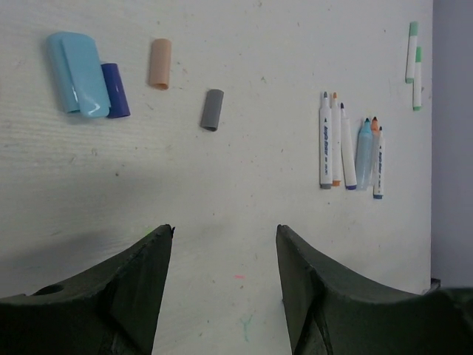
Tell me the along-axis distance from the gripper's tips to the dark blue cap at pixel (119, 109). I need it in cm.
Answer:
Approximately 6.1 cm.
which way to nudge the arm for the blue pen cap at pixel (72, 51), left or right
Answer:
Left.
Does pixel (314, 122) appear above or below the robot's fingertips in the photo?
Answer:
Above.
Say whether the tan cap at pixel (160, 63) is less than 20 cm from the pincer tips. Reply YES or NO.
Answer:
YES.
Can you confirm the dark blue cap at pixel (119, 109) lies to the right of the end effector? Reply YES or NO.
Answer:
NO.
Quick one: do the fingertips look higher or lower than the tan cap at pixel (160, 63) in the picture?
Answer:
Lower.
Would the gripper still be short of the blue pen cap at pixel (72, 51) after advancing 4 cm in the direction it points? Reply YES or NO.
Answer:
YES.
